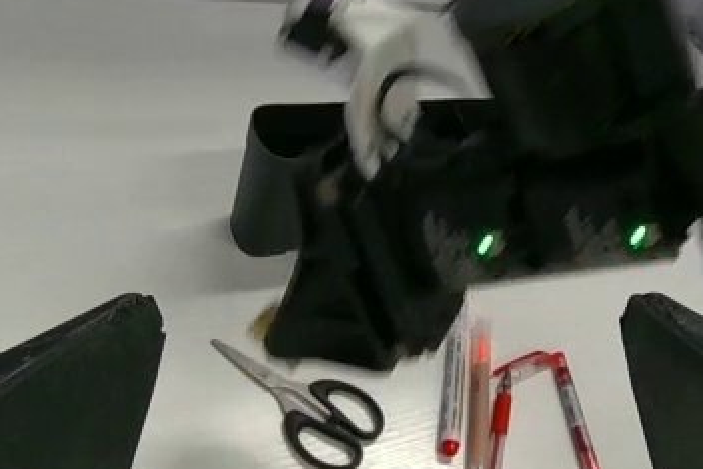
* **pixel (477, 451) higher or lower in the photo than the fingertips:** lower
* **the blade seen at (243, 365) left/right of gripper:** left
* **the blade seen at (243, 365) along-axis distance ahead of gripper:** 5.8 inches
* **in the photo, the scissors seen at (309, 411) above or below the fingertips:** below
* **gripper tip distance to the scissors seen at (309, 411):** 13.3 inches
